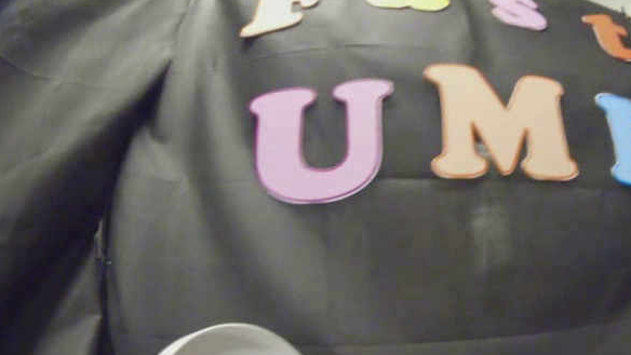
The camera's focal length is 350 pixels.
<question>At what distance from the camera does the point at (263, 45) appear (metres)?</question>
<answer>0.865</answer>
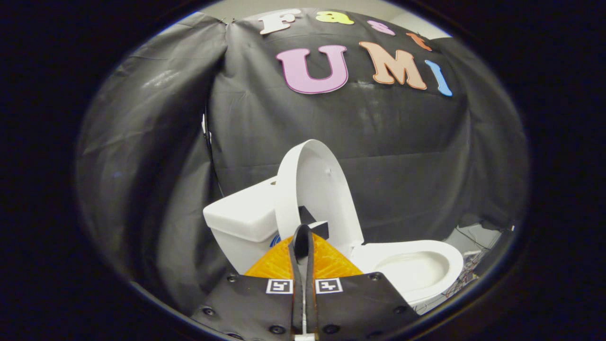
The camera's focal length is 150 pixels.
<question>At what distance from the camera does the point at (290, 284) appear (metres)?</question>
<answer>0.063</answer>
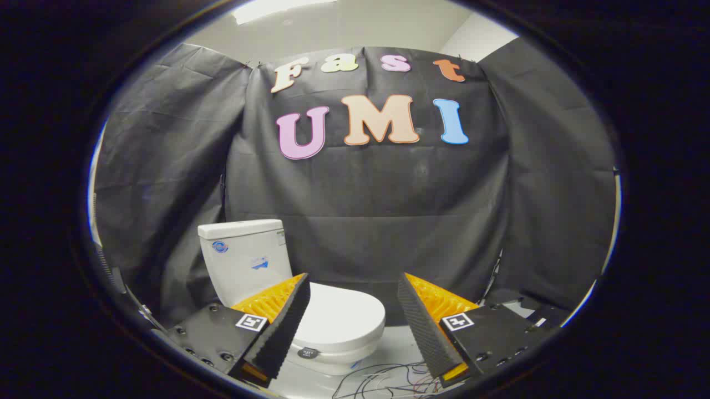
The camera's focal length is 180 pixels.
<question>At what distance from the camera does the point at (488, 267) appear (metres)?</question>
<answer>0.764</answer>
